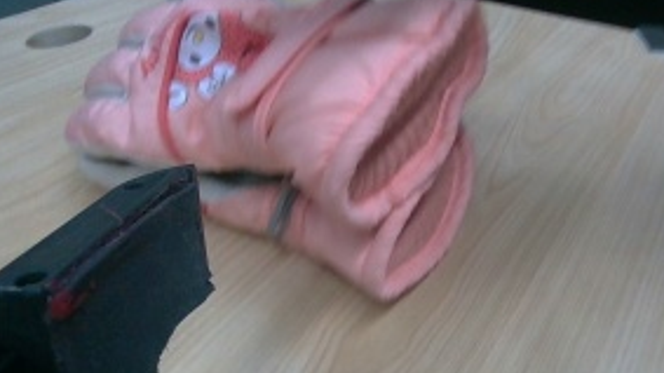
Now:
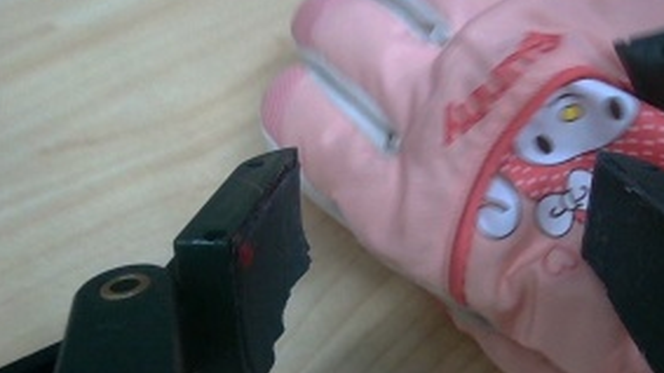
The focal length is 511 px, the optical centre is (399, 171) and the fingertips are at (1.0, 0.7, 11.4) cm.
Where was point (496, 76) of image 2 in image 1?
[160, 38]
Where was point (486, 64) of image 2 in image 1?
[155, 36]
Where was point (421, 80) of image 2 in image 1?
[134, 63]
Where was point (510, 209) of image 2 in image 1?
[182, 93]
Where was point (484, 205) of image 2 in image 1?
[169, 97]
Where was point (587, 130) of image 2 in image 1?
[210, 42]
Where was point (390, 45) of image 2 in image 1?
[125, 57]
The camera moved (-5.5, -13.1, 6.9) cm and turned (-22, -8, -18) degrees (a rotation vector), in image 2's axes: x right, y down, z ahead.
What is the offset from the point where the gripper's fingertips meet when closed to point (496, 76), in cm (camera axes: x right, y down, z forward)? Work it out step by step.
Match in image 1: (160, 38)
Lens distortion: small
Without the rotation = (160, 38) rotated by (22, 8, 18) degrees = (293, -265)
Disparity in y = -265 - 76 = -341 px
Pixels from centre = -265 - 171 = -436 px
Depth = (focal length · move down - pixels from centre · move ahead) / disparity = (511 · (-13.1) - (-436) · 6.9) / (-341) = (-6694.1 - (-3008.4)) / (-341) = -3685.7 / (-341) = 10.8 cm
Right of the camera = (x - centre x) · depth / focal length = (496 - 399) · 10.8 / 511 = 2.1 cm
Down from the camera = (y - centre y) · depth / focal length = (76 - 171) · 10.8 / 511 = -2.0 cm
From the fingertips = (right, down, depth) - fingertips = (2.1, -2.0, 10.8) - (1.0, 0.7, 11.4) = (1.1, -2.7, -0.6) cm
Between the fingers? no
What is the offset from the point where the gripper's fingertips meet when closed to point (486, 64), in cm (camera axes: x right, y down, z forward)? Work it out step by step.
Match in image 1: (155, 36)
Lens distortion: small
Without the rotation = (155, 36) rotated by (22, 8, 18) degrees = (288, -270)
Disparity in y = -270 - 64 = -334 px
Pixels from centre = -270 - 171 = -441 px
Depth = (focal length · move down - pixels from centre · move ahead) / disparity = (511 · (-13.1) - (-441) · 6.9) / (-334) = (-6694.1 - (-3042.9)) / (-334) = -3651.2 / (-334) = 10.9 cm
Right of the camera = (x - centre x) · depth / focal length = (486 - 399) · 10.9 / 511 = 1.9 cm
Down from the camera = (y - centre y) · depth / focal length = (64 - 171) · 10.9 / 511 = -2.3 cm
From the fingertips = (right, down, depth) - fingertips = (1.9, -2.3, 10.9) - (1.0, 0.7, 11.4) = (0.9, -3.0, -0.5) cm
Between the fingers? no
